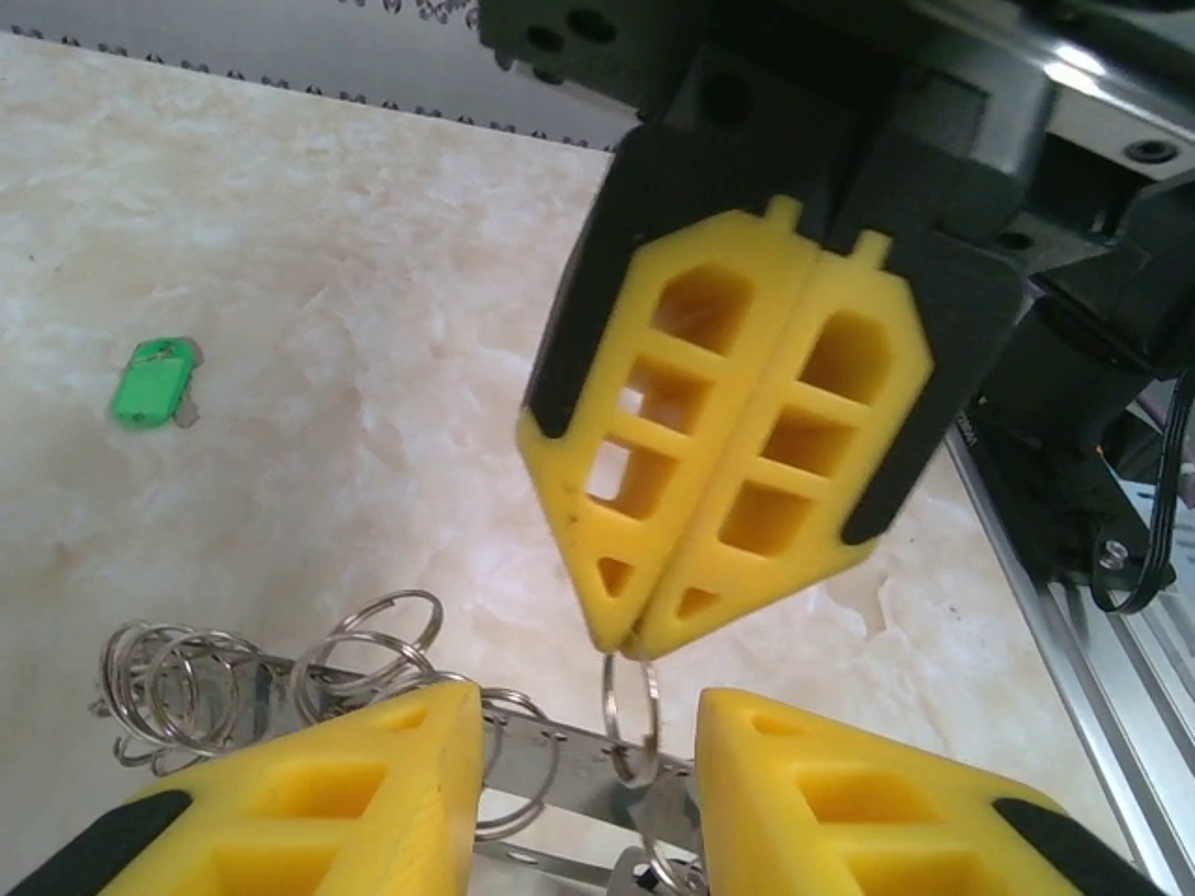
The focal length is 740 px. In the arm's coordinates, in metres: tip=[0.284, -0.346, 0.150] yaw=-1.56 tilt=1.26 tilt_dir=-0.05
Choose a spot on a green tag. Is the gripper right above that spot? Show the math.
Green tag: at (154, 381)
Where the gripper would land: below the picture
Offset right in the picture: about -0.154 m
Offset up in the picture: about 0.182 m
Picture right, in the arm's axes = (cos(yaw), sin(yaw)) = (cos(-1.56), sin(-1.56)) = (0.011, -1.000)
Picture up, in the arm's axes = (-sin(yaw), cos(yaw)) = (1.000, 0.011)
Move = offset right * picture right + offset up * picture up = -0.154 * (0.011, -1.000) + 0.182 * (1.000, 0.011) = (0.180, 0.156) m
Target = tip + move = (0.284, -0.346) + (0.180, 0.156) = (0.464, -0.190) m
Length of the move = sqrt(0.180^2 + 0.156^2) = 0.238 m
Lined up (within 0.02 m)? 0.238 >= 0.02, so no
